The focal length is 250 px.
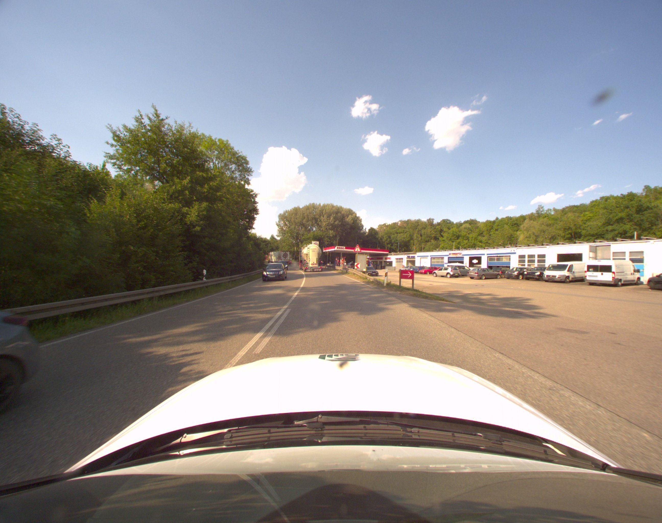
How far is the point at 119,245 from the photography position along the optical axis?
33.6ft

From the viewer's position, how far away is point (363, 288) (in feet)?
44.4

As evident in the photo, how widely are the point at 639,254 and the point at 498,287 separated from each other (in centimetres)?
1758

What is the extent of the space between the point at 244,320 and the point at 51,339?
12.4 feet

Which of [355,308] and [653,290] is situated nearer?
[355,308]

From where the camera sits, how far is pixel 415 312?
7199 millimetres

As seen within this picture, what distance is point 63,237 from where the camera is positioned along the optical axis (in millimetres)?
7496

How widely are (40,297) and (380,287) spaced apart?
12.5 metres

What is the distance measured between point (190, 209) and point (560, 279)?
116ft

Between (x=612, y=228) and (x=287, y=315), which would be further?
(x=612, y=228)

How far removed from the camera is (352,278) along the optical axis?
20.2 metres

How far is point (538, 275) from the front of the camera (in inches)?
1120

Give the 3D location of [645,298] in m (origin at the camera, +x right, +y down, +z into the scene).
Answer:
(19.09, 2.32, 15.27)

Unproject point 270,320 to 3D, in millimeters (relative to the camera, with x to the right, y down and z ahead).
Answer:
(-1712, 1574, 6484)

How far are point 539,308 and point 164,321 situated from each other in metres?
14.7

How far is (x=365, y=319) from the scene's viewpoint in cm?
642

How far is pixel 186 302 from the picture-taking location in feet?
32.7

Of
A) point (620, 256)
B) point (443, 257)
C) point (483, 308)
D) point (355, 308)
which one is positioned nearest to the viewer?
point (355, 308)

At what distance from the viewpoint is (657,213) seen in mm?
58929

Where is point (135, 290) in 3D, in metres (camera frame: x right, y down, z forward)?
(-7.85, 1.17, 9.71)

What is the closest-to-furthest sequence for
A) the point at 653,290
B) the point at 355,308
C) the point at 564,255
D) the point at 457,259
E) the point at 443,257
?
the point at 355,308 → the point at 653,290 → the point at 564,255 → the point at 457,259 → the point at 443,257

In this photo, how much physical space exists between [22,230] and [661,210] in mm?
99951
